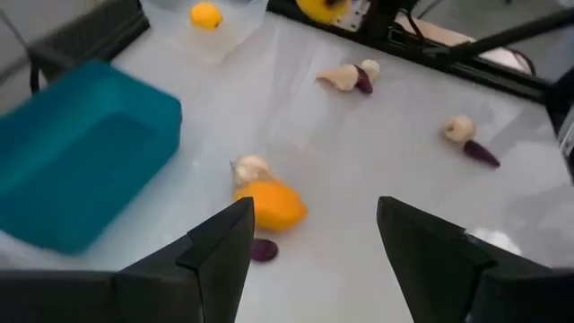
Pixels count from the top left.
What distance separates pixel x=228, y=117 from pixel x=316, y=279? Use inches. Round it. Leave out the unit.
9
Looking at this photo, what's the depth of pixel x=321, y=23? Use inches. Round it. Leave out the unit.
22
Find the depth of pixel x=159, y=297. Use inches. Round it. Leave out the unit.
2
